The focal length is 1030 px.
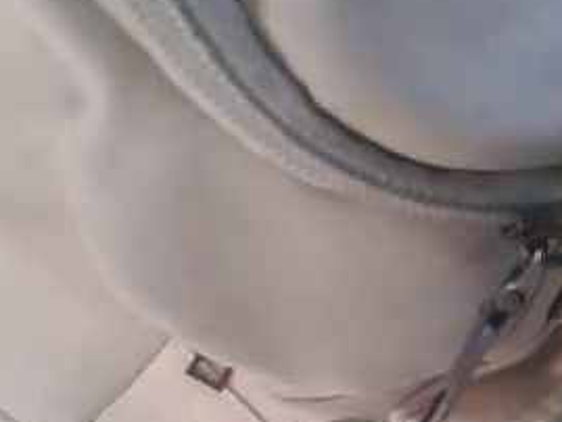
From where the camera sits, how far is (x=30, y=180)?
281 mm

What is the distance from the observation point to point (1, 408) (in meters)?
0.295

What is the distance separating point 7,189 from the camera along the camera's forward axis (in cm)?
28.3

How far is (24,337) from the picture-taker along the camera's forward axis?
0.293m

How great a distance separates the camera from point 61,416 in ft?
0.974

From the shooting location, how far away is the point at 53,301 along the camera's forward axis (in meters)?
0.288

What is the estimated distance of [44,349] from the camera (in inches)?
11.53

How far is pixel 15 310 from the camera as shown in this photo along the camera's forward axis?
292mm
